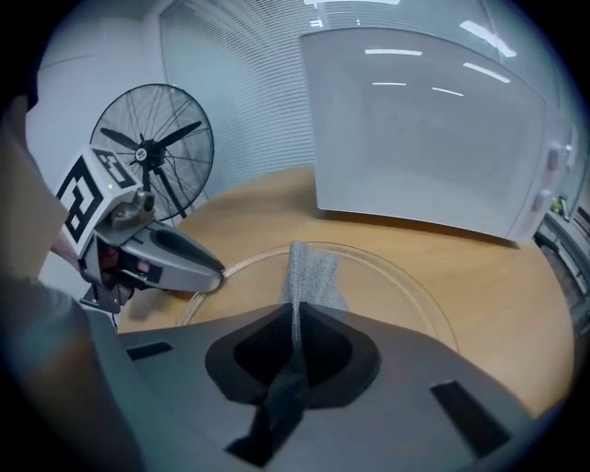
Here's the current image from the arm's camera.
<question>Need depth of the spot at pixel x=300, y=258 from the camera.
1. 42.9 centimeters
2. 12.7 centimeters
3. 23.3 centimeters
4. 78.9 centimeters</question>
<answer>2.</answer>
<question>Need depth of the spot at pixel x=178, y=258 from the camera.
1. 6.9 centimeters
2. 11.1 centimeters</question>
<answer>2.</answer>
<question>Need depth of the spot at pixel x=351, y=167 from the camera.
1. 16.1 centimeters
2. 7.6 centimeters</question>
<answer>1.</answer>
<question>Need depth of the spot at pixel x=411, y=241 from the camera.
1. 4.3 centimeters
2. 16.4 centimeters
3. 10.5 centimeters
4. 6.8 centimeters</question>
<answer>2.</answer>
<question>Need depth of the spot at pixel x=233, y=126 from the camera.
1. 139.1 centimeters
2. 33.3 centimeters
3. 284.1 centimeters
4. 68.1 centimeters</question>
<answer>4.</answer>
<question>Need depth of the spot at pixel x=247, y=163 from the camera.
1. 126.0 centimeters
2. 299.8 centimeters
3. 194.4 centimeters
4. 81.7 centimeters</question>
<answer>4.</answer>
